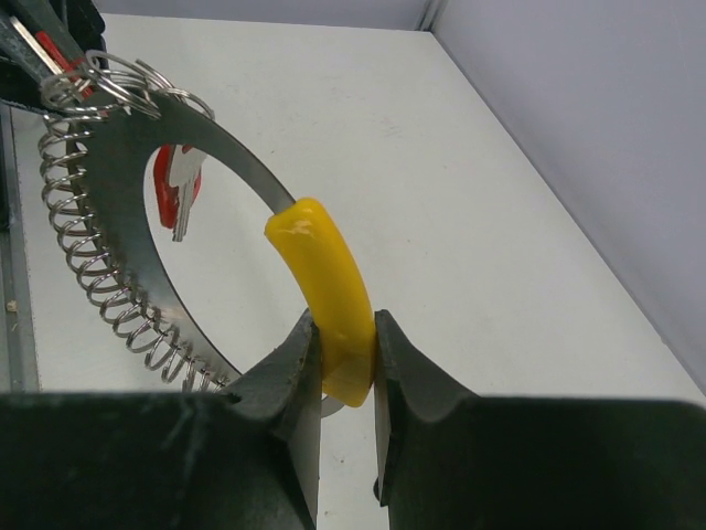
Input: What's the distance to the point at (x=281, y=35) from the camera position (inches)? Format: JSON
Output: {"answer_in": 27.6}
Input: Guess how far the point at (x=424, y=393) is from the lens. (Unit: inches) Format: JSON
Output: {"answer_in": 3.1}
Input: distance camera the point at (x=273, y=163)
(Unit: inches) Format: JSON
Output: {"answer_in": 21.4}
Input: Where along the depth axis is the point at (x=629, y=374), counting from the camera (inches)? Format: JSON
Output: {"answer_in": 21.0}
Input: The point at (x=188, y=61) — depth (inches)? Format: JSON
Output: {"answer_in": 23.5}
Input: Measured from the camera, is the point at (x=589, y=266) farther than the point at (x=351, y=349)? Format: JSON
Output: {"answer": true}
